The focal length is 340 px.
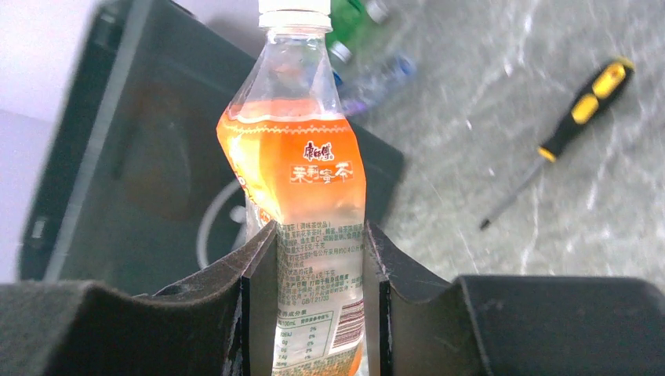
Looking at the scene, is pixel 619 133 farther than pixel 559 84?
No

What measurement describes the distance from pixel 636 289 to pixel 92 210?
255mm

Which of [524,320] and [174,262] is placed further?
[174,262]

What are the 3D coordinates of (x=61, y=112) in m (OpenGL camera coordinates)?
(-0.323, 0.086, -0.391)

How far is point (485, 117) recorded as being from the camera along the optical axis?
1.315 ft

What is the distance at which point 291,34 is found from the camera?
0.137m

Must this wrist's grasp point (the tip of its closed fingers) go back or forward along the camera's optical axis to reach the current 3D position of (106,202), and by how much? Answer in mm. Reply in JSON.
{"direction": "forward", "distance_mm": 66}

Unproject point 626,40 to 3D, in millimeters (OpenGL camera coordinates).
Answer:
(274, 140, -321)

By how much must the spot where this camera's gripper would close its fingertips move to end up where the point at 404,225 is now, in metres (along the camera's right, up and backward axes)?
(0.092, -0.033, -0.296)

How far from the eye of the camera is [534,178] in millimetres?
350

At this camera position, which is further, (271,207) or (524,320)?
(271,207)

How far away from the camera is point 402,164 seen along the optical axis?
458mm

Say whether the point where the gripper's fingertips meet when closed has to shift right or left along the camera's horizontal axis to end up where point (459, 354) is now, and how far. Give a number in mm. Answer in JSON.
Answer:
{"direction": "right", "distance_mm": 19}

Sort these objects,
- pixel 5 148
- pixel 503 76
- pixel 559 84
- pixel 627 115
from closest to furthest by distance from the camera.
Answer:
pixel 627 115 → pixel 559 84 → pixel 503 76 → pixel 5 148

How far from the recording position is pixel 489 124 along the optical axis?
39.5cm

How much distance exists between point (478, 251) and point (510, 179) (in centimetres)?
8.5

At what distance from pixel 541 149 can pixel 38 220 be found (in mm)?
573

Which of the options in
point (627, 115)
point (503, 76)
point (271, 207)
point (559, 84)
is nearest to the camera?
point (271, 207)

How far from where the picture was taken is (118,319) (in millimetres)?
39

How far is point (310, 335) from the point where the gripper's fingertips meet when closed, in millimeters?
44

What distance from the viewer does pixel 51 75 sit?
29.66 inches

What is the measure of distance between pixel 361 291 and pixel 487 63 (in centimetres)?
37.6

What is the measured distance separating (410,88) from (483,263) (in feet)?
0.850

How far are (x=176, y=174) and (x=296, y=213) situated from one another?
0.157m

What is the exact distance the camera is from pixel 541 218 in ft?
1.110

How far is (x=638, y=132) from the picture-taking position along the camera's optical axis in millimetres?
300

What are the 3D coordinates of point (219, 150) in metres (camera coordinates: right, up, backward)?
(-0.092, 0.028, -0.261)
